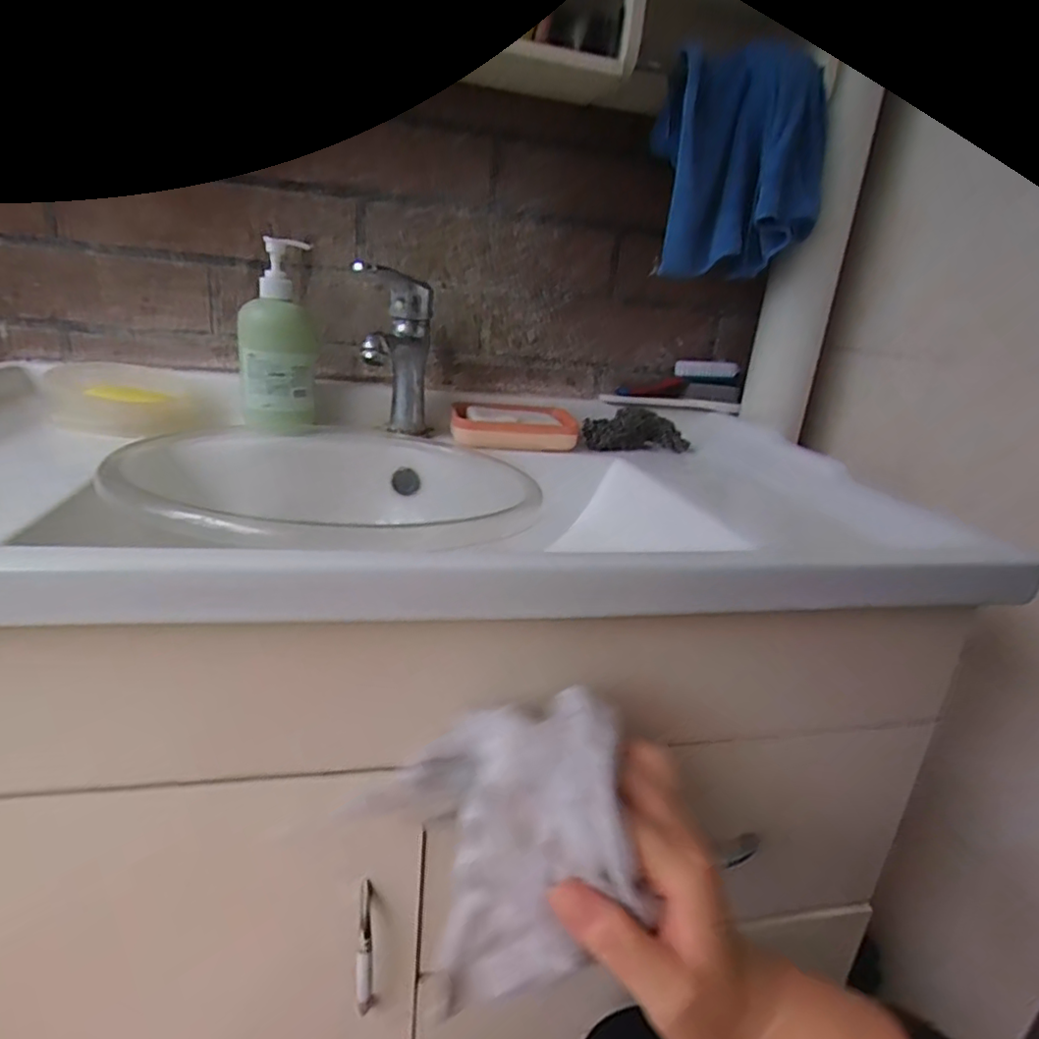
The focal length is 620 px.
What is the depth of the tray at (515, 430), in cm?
71.4
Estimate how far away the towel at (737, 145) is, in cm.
66.1
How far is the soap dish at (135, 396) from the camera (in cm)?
61.3
